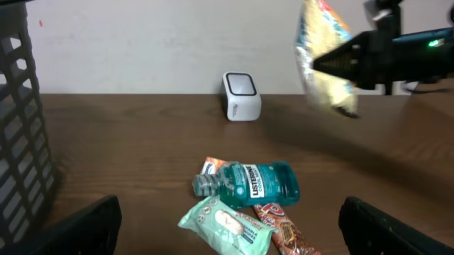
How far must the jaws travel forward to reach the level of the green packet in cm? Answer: 14.4 cm
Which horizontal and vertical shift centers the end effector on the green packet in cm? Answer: right 0.8 cm / down 19.1 cm
